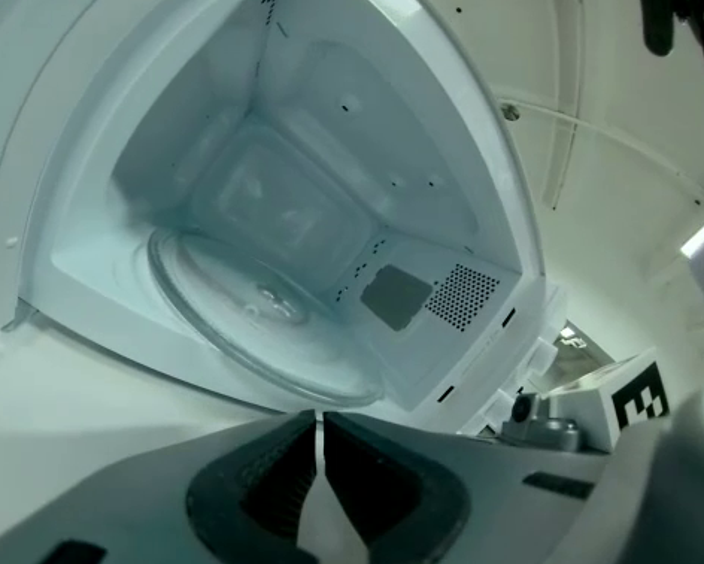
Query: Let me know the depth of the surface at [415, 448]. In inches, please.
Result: ~2.5 in
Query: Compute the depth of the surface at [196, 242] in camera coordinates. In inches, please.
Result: ~8.1 in
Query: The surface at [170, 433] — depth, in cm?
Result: ~7.7 cm
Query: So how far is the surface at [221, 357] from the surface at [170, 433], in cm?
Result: ~5.2 cm
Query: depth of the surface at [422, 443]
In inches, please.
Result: ~2.6 in
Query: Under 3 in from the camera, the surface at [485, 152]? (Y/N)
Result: N
